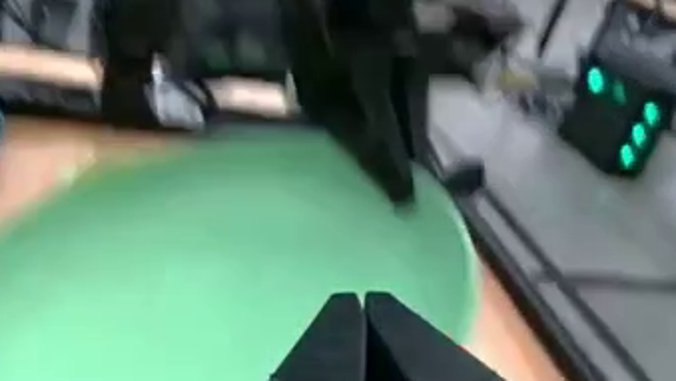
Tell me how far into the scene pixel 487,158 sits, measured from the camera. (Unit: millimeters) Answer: 3191
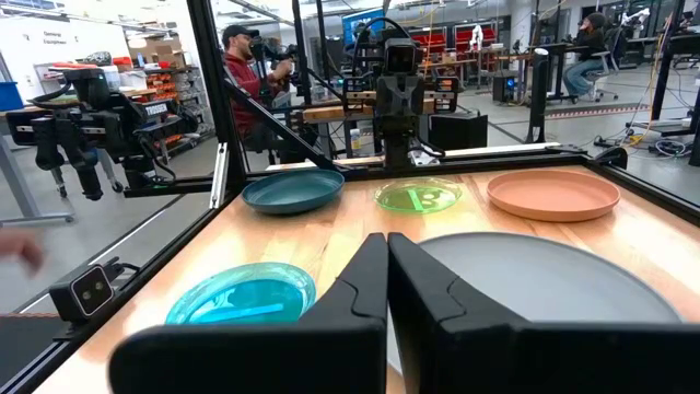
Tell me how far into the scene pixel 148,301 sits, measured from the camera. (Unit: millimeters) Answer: 420
